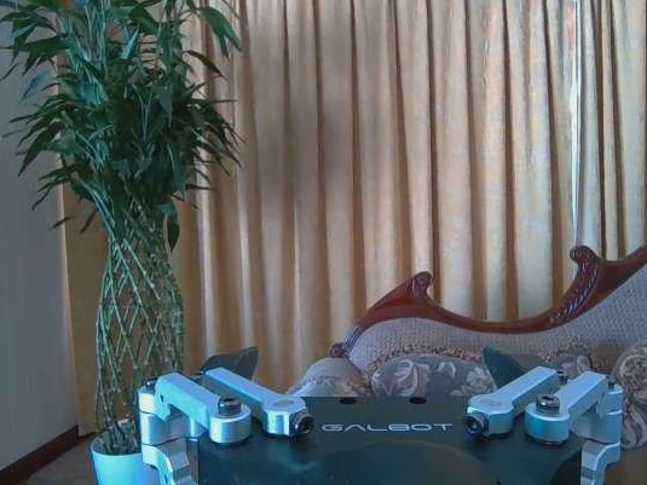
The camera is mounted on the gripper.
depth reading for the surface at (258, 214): 2.35 m
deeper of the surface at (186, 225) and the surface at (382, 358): The surface at (186, 225)
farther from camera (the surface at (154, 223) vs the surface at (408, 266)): The surface at (408, 266)
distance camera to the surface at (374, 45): 2.23 m
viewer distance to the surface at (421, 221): 2.22 m
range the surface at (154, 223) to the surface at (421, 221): 1.17 m
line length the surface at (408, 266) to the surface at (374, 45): 1.05 m
